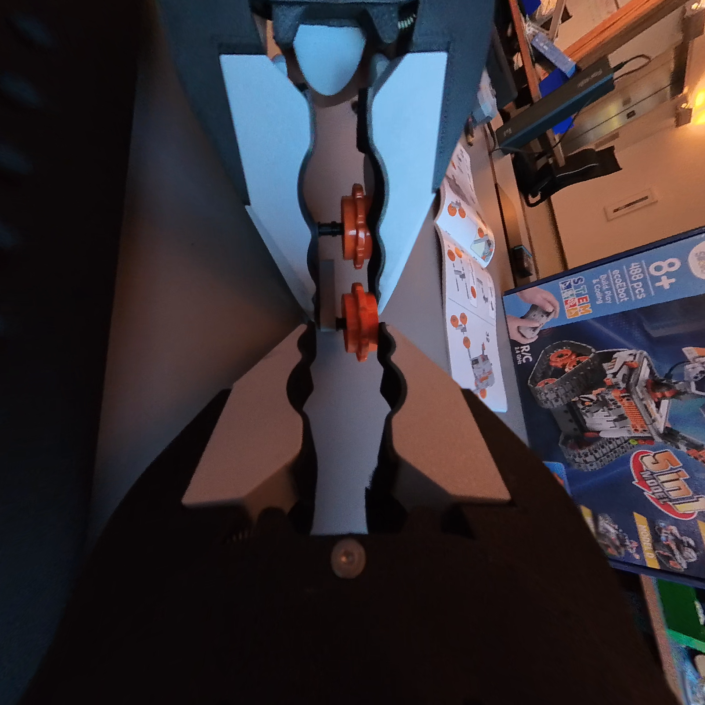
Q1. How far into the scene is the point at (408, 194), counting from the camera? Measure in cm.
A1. The depth of the point at (408, 194) is 11.6 centimetres.

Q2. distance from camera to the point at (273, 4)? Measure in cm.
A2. The point at (273, 4) is at a depth of 8.0 centimetres.

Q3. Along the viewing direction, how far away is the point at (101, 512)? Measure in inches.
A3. In camera coordinates, the point at (101, 512) has a depth of 3.5 inches.

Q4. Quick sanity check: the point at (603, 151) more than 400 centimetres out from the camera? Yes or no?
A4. No.

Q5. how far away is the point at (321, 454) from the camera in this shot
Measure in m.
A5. In camera coordinates, the point at (321, 454) has a depth of 0.148 metres.

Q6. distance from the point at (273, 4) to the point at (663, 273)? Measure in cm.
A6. The distance of the point at (273, 4) from the point at (663, 273) is about 40.1 centimetres.

